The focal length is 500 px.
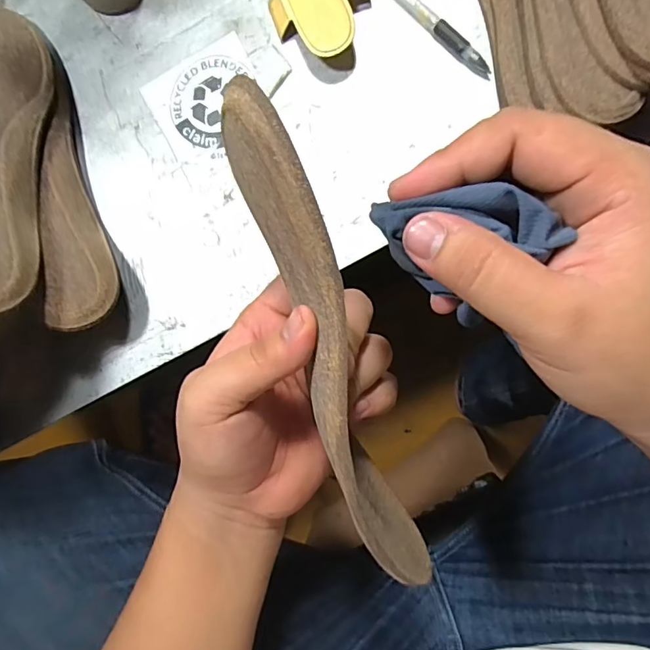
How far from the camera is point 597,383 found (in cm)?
17.6

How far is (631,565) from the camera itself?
31.9 cm

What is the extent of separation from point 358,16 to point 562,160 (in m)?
0.270

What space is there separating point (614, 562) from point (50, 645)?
0.368m

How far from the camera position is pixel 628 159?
0.569 feet

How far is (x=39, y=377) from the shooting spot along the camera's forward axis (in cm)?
37.7

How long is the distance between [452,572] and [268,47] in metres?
0.434

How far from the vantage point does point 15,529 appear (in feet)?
1.087

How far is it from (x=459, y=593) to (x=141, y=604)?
235 mm

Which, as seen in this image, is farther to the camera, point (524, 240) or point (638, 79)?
point (638, 79)

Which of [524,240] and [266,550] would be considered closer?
[524,240]

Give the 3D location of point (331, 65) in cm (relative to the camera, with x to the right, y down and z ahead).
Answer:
(0.5, -19.5, 37.7)

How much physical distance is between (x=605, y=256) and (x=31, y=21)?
1.522 feet

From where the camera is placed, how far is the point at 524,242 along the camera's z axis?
0.191 metres

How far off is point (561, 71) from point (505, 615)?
0.370 meters

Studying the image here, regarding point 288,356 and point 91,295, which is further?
point 91,295

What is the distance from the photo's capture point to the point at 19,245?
0.328 metres

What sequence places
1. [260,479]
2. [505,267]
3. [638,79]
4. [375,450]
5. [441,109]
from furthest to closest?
[375,450]
[441,109]
[638,79]
[260,479]
[505,267]

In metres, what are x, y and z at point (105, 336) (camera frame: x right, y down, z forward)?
(-0.173, 0.009, 0.391)

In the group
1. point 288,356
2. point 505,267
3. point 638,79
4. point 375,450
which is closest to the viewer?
point 505,267

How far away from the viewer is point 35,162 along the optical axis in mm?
365

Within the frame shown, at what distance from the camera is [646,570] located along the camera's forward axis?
0.314 metres

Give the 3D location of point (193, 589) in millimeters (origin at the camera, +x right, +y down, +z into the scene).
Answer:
(-71, 143, 267)
